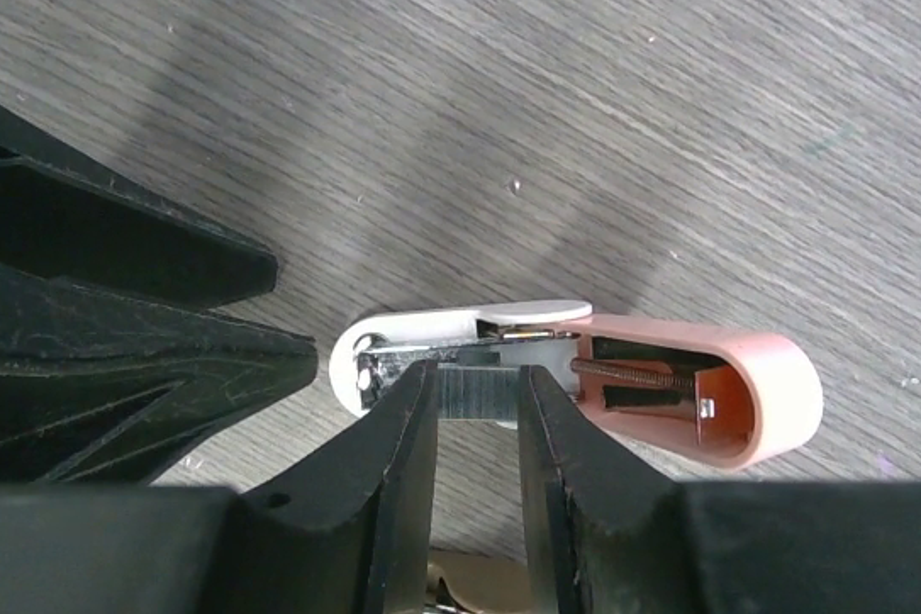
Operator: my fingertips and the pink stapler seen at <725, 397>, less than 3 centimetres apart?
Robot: Nope.
